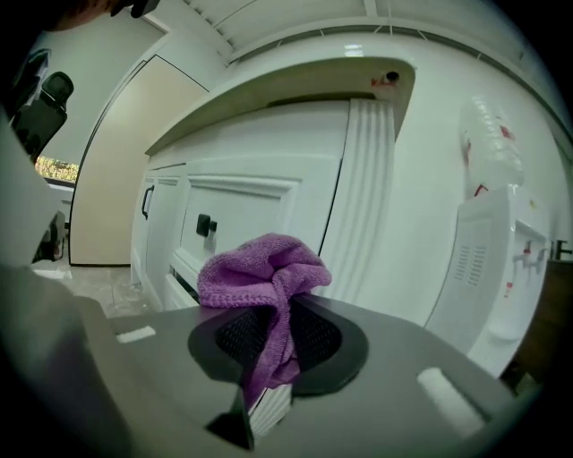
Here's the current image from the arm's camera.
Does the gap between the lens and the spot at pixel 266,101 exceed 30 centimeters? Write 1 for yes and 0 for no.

0

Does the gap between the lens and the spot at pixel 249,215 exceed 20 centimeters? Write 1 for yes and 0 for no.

0

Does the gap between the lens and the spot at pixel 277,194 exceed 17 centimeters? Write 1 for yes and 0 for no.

0

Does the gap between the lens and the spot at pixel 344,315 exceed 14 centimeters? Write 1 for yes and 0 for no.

0

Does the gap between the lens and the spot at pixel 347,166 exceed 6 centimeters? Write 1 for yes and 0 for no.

1

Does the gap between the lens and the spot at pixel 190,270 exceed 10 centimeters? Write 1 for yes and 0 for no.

1

